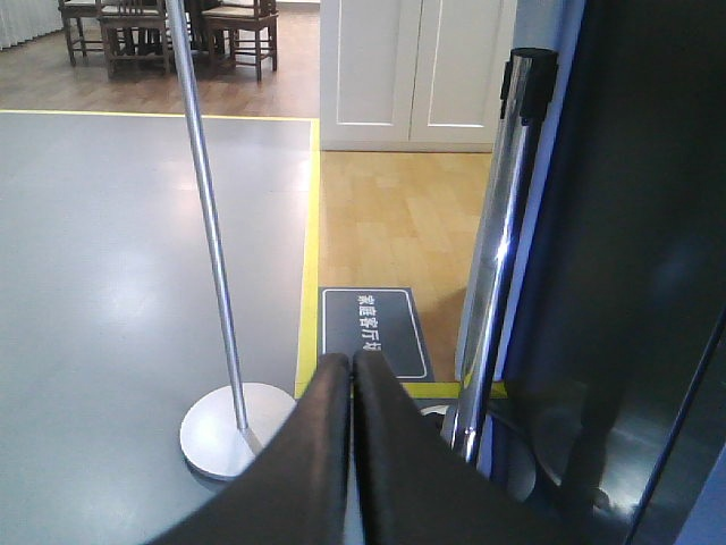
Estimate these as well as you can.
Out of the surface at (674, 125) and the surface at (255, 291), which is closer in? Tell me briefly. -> The surface at (674, 125), it seems.
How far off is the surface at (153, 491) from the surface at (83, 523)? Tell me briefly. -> approx 13.6 centimeters
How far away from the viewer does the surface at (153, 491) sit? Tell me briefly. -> 115.7 centimeters, roughly.
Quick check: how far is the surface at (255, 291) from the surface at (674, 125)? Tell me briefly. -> Straight line: 133.2 centimeters.
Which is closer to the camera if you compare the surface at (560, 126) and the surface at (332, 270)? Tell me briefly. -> The surface at (560, 126) is nearer the lens.
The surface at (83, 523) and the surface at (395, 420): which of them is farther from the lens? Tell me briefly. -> It's the surface at (83, 523).
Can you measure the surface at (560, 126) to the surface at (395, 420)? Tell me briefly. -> Just about 110.4 centimeters.
